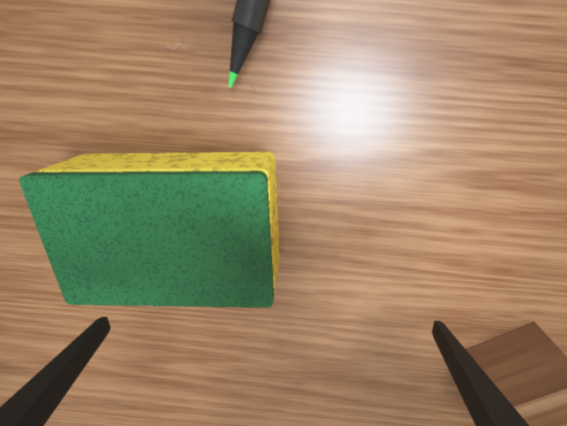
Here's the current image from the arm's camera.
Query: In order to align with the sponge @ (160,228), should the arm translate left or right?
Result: left
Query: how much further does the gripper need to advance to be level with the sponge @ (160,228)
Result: ~2.0 cm
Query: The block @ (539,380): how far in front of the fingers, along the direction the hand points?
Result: ~2.2 cm
